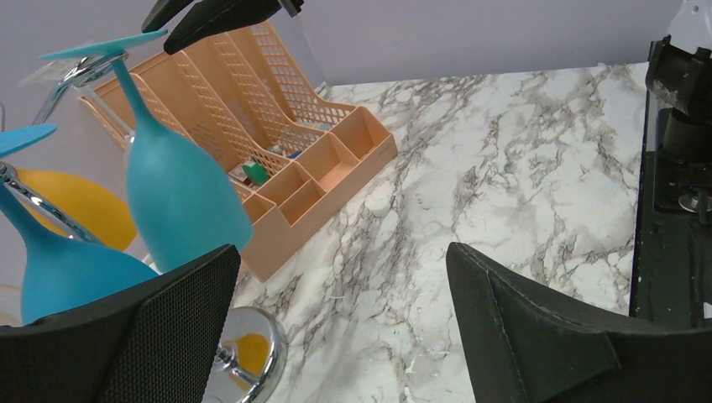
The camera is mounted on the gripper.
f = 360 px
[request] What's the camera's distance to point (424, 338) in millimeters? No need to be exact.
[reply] 389
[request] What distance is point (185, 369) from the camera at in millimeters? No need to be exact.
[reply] 102
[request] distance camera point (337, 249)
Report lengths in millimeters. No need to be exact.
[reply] 529
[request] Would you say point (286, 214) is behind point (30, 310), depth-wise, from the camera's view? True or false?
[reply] True.
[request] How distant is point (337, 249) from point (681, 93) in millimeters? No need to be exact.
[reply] 433
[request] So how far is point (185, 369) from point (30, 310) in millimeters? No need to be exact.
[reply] 160
